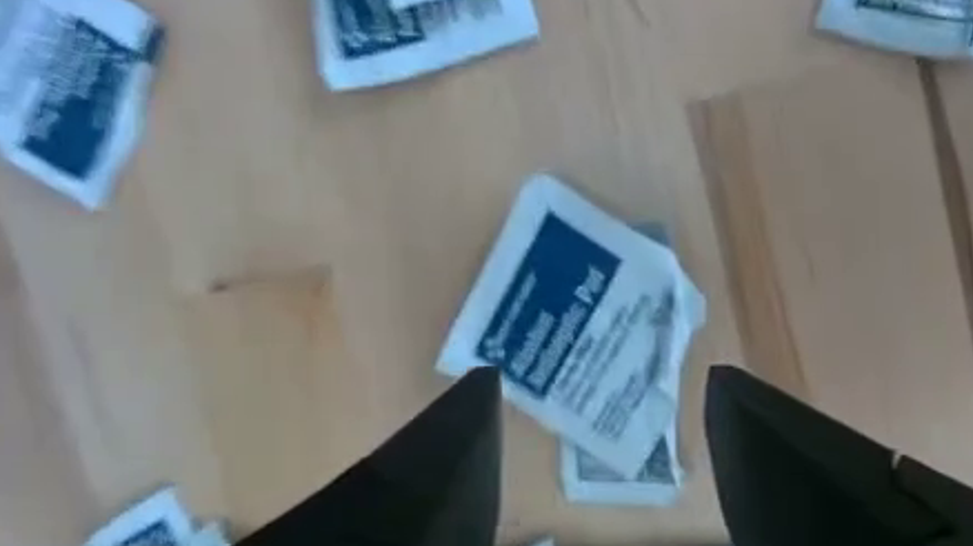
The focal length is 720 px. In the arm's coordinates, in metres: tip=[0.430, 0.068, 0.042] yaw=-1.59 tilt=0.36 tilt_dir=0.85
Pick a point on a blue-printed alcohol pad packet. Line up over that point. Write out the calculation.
Blue-printed alcohol pad packet: at (583, 309)
Where the gripper would land: (671, 334)
Offset right in the picture ~ -0.020 m
Offset up in the picture ~ 0.006 m
Picture right, in the arm's axes = (cos(yaw), sin(yaw)) = (cos(-1.59), sin(-1.59)) = (-0.019, -1.000)
Picture up, in the arm's axes = (-sin(yaw), cos(yaw)) = (1.000, -0.019)
Move = offset right * picture right + offset up * picture up = -0.020 * (-0.019, -1.000) + 0.006 * (1.000, -0.019) = (0.006, 0.020) m
New position = tip + move = (0.430, 0.068) + (0.006, 0.020) = (0.436, 0.088) m
Distance to move = sqrt(0.006**2 + 0.020**2) = 0.021 m
Already lined up (within 0.02 m)? 0.021 >= 0.02, so no
